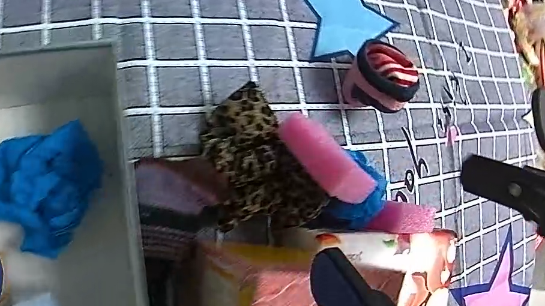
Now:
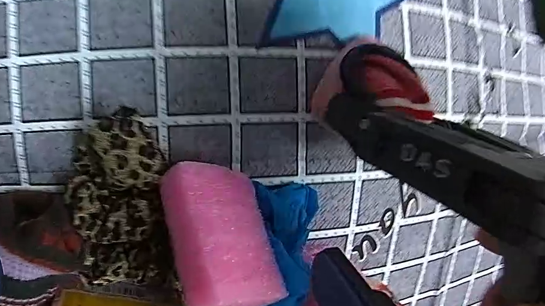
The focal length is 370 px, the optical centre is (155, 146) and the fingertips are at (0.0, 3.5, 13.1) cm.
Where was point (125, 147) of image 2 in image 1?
[251, 109]
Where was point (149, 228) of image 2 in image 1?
[275, 163]
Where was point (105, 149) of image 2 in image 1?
[237, 112]
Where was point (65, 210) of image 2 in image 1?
[206, 163]
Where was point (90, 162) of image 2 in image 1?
[216, 131]
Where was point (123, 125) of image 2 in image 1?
[250, 94]
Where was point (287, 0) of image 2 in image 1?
[321, 33]
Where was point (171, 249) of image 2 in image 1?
[295, 175]
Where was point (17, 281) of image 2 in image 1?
[179, 212]
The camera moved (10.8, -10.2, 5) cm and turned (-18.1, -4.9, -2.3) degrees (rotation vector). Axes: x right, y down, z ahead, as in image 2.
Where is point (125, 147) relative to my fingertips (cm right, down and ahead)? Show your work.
Same point in image 1: (251, 109)
Lens distortion: small
With the camera's turn undone = (251, 109) rotated by (18.1, 4.9, 2.3) degrees = (300, -15)
Disparity in x = 300 - 125 = 175 px
Pixels from centre = 300 - 155 = 145 px
Depth = (focal length * move right - pixels from centre * move ahead) / disparity = (370 * 10.8 - 145 * 5) / 175 = (3996 - 725) / 175 = 3271 / 175 = 18.7 cm
Right of the camera = (x - centre x) * depth / focal length = (125 - 155) * 18.7 / 370 = -1.5 cm
Down from the camera = (y - centre y) * depth / focal length = (147 - 146) * 18.7 / 370 = 0.1 cm
Offset = (right, down, depth) - fingertips = (-1.5, 0.1, 18.7) - (0.0, 3.5, 13.1) = (-1.5, -3.4, 5.6) cm
Between the fingers? no
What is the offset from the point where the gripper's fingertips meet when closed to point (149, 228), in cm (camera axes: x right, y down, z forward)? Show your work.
Same point in image 1: (275, 163)
Lens distortion: small
With the camera's turn undone = (275, 163) rotated by (18.1, 4.9, 2.3) degrees = (318, 48)
Disparity in y = 48 - 228 = -180 px
Pixels from centre = 48 - 146 = -98 px
Depth = (focal length * move down - pixels from centre * move ahead) / disparity = (370 * (-10.2) - (-98) * 5) / (-180) = (-3774 - (-490)) / (-180) = -3284 / (-180) = 18.2 cm
Right of the camera = (x - centre x) * depth / focal length = (149 - 155) * 18.2 / 370 = -0.3 cm
Down from the camera = (y - centre y) * depth / focal length = (228 - 146) * 18.2 / 370 = 4.0 cm
Offset = (right, down, depth) - fingertips = (-0.3, 4.0, 18.2) - (0.0, 3.5, 13.1) = (-0.3, 0.5, 5.1) cm
Between the fingers? no
